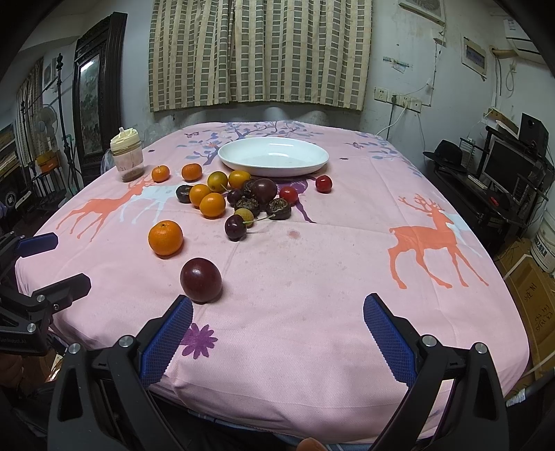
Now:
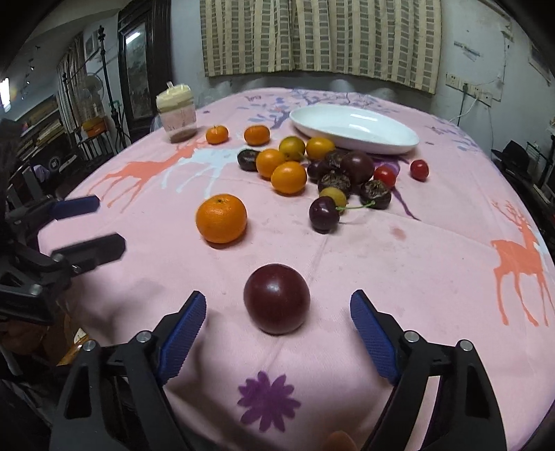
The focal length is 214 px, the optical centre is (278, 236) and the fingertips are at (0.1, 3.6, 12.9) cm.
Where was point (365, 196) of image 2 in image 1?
[269, 211]
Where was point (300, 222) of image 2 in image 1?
[219, 236]
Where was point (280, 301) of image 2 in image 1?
[201, 280]
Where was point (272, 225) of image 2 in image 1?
[200, 240]
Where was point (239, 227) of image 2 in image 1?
[178, 243]
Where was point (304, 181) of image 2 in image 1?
[223, 206]
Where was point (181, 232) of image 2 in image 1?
[138, 251]
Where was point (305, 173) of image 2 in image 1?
[224, 200]
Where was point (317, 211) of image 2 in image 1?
[229, 226]
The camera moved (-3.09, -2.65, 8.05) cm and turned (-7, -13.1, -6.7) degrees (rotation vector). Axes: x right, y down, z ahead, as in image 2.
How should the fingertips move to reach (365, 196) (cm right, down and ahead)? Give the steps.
Same point in image 1: (269, 211)
Lens distortion: too large to triangulate
Estimated depth ≈ 21.1 cm
Right of the camera ≈ 9.2 cm
Down from the camera ≈ -4.3 cm
From the fingertips = (right, down, depth) - fingertips = (9.2, -4.3, 21.1) - (0.1, 3.6, 12.9) = (9.1, -7.9, 8.2) cm
Is that point where the fingertips would close? no
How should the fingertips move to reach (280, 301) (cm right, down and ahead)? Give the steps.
Same point in image 1: (201, 280)
Lens distortion: small
Corrected for the turn = (201, 280) rotated by (7, 13.1, 6.7) degrees = (251, 246)
Parallax in y = 246 - 301 = -55 px
Pixels from centre = 246 - 236 = 10 px
Depth = (focal length × move down - pixels from centre × move ahead) / parallax = (214 × (-2.65) - 10 × 8.05) / (-55) = (-567.1 - 80.5) / (-55) = -647.6 / (-55) = 11.8 cm
Right of the camera = (x - centre x) × depth / focal length = (280 - 278) × 11.8 / 214 = 0.1 cm
Down from the camera = (y - centre y) × depth / focal length = (301 - 236) × 11.8 / 214 = 3.6 cm
From the fingertips = (right, down, depth) - fingertips = (0.1, 3.6, 11.8) - (0.1, 3.6, 12.9) = (0.0, 0.0, -1.1) cm
Is that point where the fingertips would close? yes
